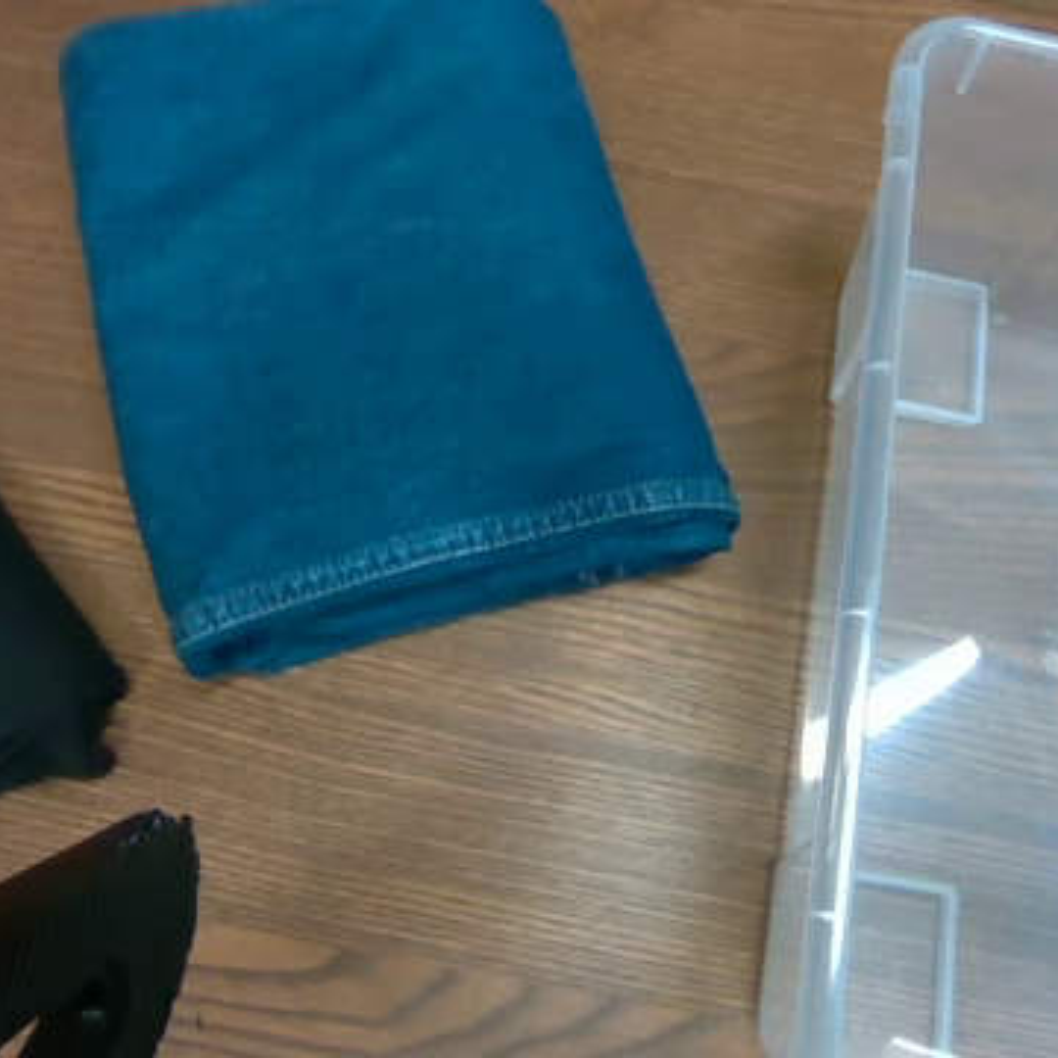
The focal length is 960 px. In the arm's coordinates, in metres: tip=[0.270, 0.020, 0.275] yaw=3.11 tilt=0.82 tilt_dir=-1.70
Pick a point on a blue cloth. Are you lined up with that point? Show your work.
Blue cloth: at (415, 439)
Going straight down, the gripper lands at: (562, 884)
Offset right in the image ≈ -0.062 m
Offset up in the image ≈ 0.153 m
Image right, in the arm's axes = (cos(yaw), sin(yaw)) = (cos(3.11), sin(3.11)) = (-1.000, 0.032)
Image up, in the arm's axes = (-sin(yaw), cos(yaw)) = (-0.032, -1.000)
Move = offset right × image right + offset up × image up = -0.062 × (-1.000, 0.032) + 0.153 × (-0.032, -1.000) = (0.057, -0.155) m
New position = tip + move = (0.270, 0.020) + (0.057, -0.155) = (0.327, -0.135) m
Length of the move = √(0.057² + (-0.155)²) = 0.165 m
Lined up (within 0.02 m)? 0.165 ≥ 0.02, so no
